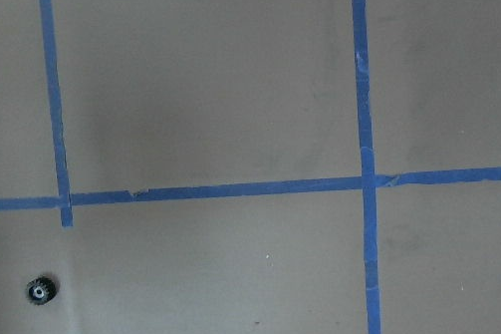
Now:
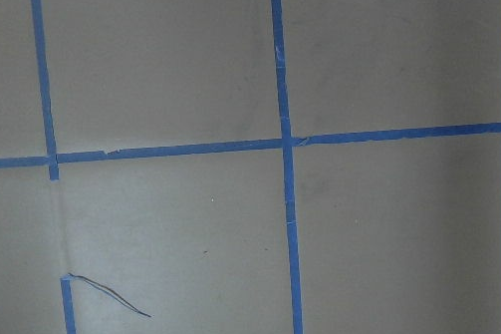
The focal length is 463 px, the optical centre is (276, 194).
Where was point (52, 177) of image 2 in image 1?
[64, 224]
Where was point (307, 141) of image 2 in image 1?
[396, 180]
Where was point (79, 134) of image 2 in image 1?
[97, 168]
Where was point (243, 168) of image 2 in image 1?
[309, 216]
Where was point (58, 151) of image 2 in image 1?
[72, 190]
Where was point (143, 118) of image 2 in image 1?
[179, 148]
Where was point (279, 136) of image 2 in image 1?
[358, 173]
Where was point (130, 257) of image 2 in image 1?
[161, 327]
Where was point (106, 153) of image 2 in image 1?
[131, 193]
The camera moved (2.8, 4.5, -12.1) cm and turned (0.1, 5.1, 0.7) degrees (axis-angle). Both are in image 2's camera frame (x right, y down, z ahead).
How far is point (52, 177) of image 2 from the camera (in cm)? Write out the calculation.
Same point in image 1: (64, 224)
Lens distortion: small
Corrected for the turn = (64, 224) rotated by (-0.1, -5.1, -0.7) degrees = (12, 229)
Shift in y = 229 - 177 = 52 px
Pixels from centre = 229 - 194 = 35 px
Depth = (focal length * move down - pixels from centre * move ahead) / shift = (463 * 4.5 - 35 * (-12.1)) / 52 = (2083.5 - (-423.5)) / 52 = 2507 / 52 = 48.2 cm
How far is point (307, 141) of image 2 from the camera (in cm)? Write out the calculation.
Same point in image 1: (396, 180)
Lens distortion: small
Corrected for the turn = (396, 180) rotated by (-0.1, -5.1, -0.7) degrees = (353, 180)
Shift in x = 353 - 307 = 46 px
Pixels from centre = 353 - 276 = 77 px
Depth = (focal length * move right - pixels from centre * move ahead) / shift = (463 * 2.8 - 77 * (-12.1)) / 46 = (1296.4 - (-931.7)) / 46 = 2228.1 / 46 = 48.4 cm
